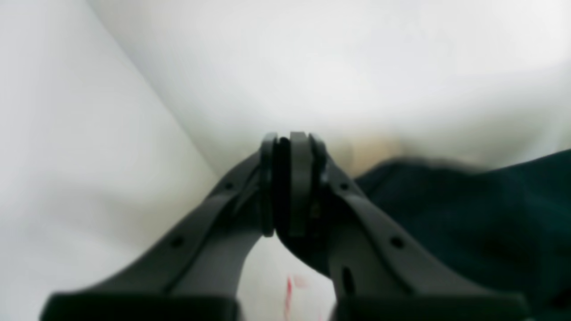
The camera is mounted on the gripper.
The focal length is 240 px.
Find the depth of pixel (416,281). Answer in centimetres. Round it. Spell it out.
five centimetres
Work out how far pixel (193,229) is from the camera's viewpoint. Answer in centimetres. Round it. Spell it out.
seven centimetres
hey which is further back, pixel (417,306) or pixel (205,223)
pixel (205,223)
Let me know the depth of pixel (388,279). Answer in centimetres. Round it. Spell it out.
six centimetres
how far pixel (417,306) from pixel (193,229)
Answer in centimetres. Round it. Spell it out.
six centimetres
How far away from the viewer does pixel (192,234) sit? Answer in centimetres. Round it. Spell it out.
six centimetres
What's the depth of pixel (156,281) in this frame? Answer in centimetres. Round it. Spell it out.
five centimetres
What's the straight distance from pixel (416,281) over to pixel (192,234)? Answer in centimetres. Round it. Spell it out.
six centimetres
